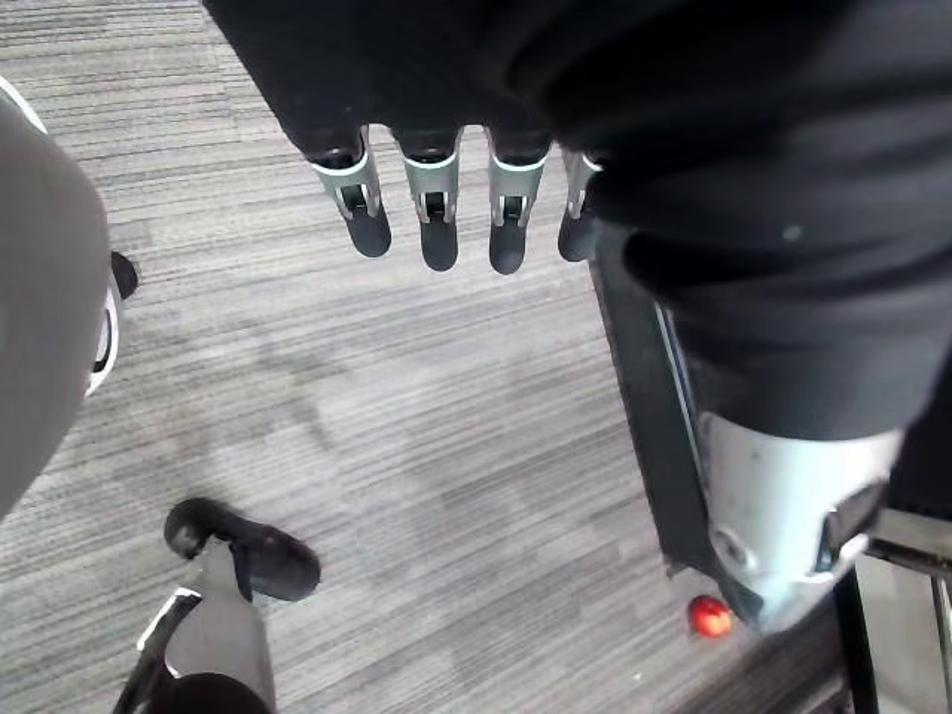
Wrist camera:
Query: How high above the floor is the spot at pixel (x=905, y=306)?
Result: 23.8in.
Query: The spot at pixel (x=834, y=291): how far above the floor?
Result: 23.6in.
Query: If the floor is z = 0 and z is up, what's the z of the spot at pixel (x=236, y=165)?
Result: 0.0in.
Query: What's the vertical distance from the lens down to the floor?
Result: 25.1in.
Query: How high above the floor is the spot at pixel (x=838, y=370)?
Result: 23.5in.
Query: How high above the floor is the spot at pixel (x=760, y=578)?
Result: 22.4in.
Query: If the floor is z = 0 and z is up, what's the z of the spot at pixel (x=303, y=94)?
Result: 21.4in.
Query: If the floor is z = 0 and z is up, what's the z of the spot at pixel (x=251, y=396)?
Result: 0.0in.
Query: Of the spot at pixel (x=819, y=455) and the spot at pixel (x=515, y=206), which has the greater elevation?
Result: The spot at pixel (x=819, y=455).
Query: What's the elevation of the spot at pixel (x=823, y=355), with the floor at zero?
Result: 23.5in.
